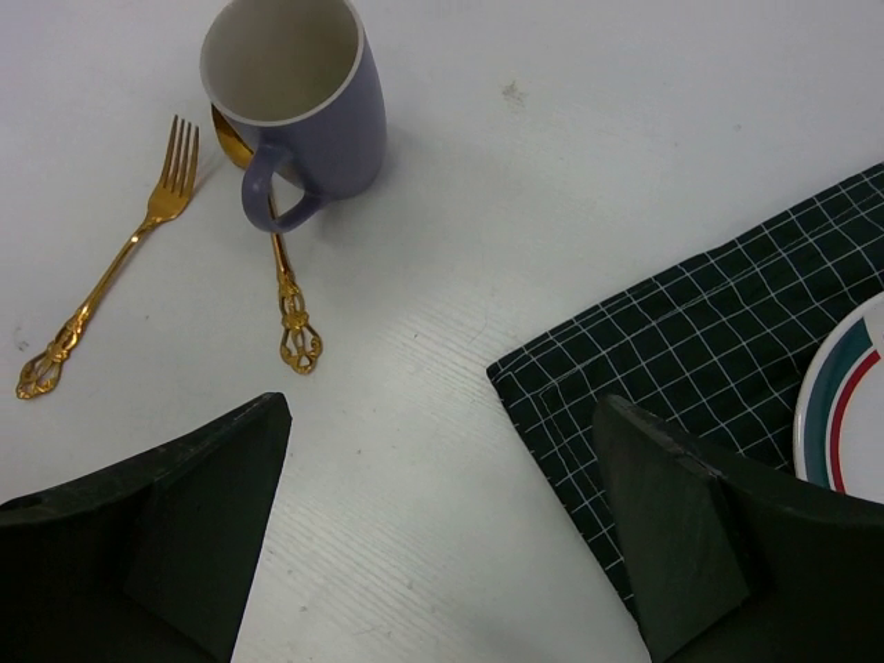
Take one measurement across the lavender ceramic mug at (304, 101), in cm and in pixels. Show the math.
True span: about 7.5 cm
Edge pixels: (232, 125), (377, 77)
Span in pixels = sqrt((377 - 232)^2 + (125 - 77)^2) = 153 px
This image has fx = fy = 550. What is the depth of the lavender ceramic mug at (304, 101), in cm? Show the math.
Depth = focal length * true span / span in pixels = 550 * 7.5 / 153 = 27.0 cm
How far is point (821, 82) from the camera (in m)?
0.334
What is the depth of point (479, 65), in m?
0.360
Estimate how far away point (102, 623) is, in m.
0.071
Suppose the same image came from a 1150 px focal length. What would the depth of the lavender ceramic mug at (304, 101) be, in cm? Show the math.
Depth = focal length * true span / span in pixels = 1150 * 7.5 / 153 = 56.4 cm
